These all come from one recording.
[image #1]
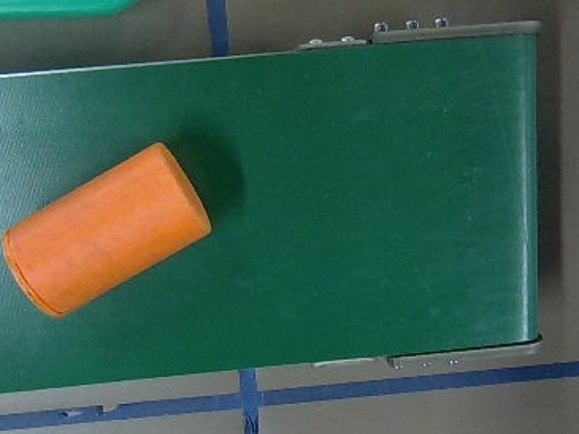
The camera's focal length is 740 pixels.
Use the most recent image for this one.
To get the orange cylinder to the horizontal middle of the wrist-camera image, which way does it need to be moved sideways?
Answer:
Right
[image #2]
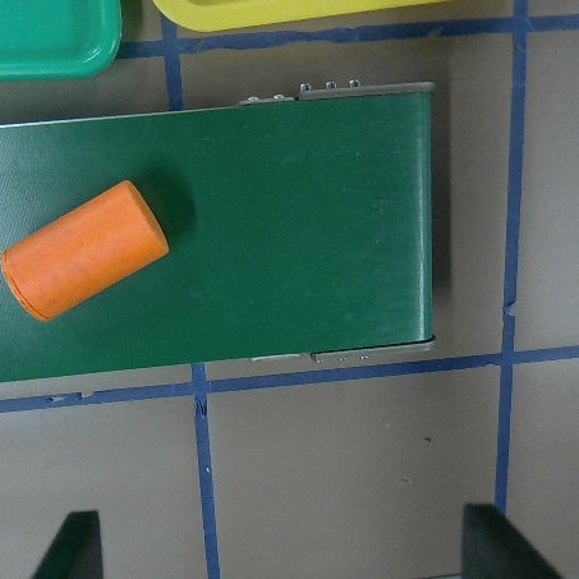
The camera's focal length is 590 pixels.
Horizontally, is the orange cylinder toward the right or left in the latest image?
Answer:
Left
